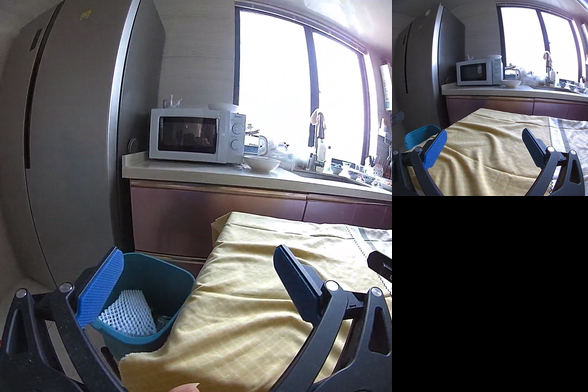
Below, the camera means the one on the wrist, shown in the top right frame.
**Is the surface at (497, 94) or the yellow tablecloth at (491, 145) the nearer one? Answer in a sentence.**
It's the yellow tablecloth at (491, 145).

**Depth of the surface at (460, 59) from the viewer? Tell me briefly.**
Approximately 106.3 cm.

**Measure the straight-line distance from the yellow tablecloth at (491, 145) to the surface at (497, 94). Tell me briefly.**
~44.4 cm

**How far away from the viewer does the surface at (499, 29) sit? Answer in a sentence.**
The camera is 101.9 cm from the surface at (499, 29).

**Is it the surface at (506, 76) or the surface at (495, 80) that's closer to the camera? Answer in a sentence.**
The surface at (495, 80) is nearer.

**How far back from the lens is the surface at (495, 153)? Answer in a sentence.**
I'd say 20.4 cm.

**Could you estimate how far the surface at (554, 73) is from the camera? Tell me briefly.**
97.8 cm, roughly.

